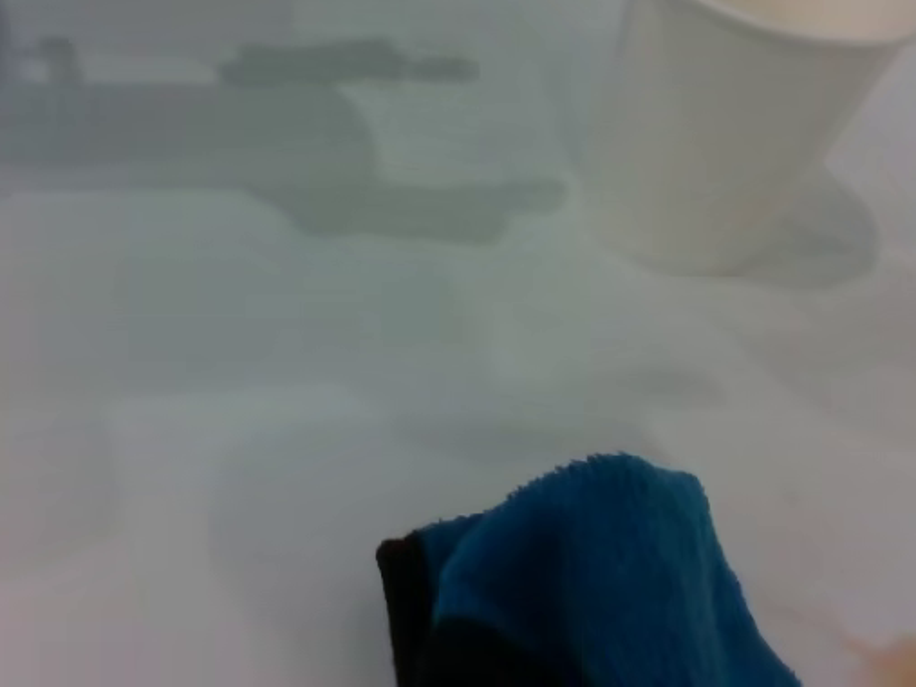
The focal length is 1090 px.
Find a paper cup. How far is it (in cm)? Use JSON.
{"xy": [676, 136], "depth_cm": 27.5}
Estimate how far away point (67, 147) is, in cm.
30.0
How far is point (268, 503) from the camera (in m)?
0.231
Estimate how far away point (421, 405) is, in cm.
25.6
